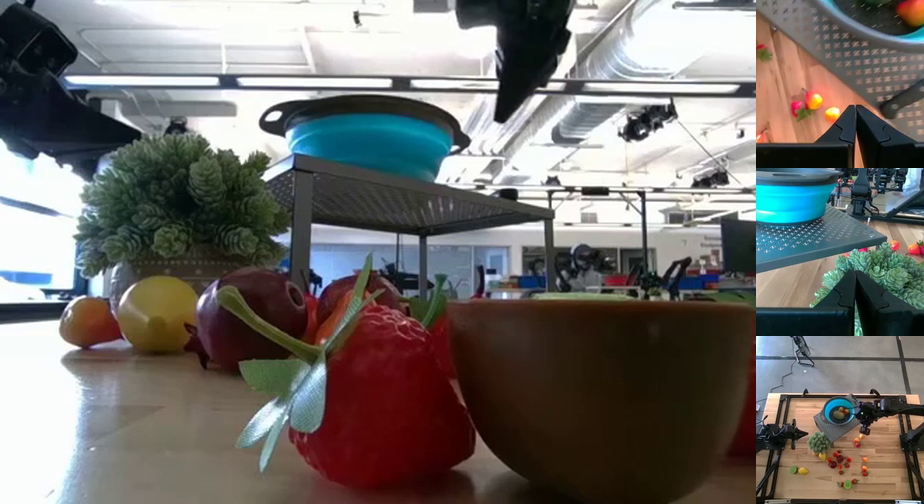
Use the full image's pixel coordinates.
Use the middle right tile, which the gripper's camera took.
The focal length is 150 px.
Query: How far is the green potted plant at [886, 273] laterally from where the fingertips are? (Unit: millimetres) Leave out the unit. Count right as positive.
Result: +40
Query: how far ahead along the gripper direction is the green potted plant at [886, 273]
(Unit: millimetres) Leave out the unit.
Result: 50
